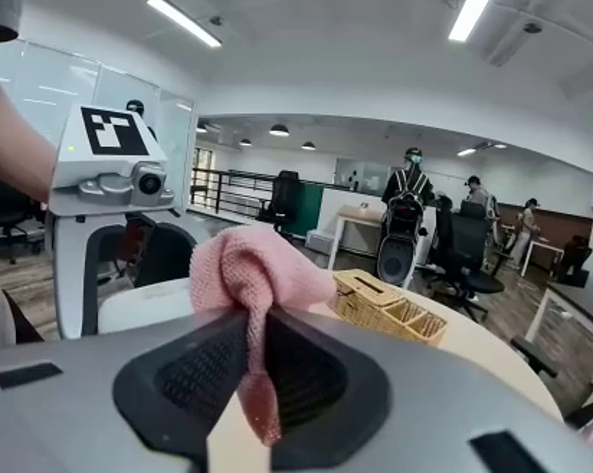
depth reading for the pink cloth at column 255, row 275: 11.0 cm.
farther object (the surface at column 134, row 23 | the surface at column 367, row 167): The surface at column 367, row 167.
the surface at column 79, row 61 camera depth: 143.8 cm.
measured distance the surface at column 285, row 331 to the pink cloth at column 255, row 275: 3.1 cm.
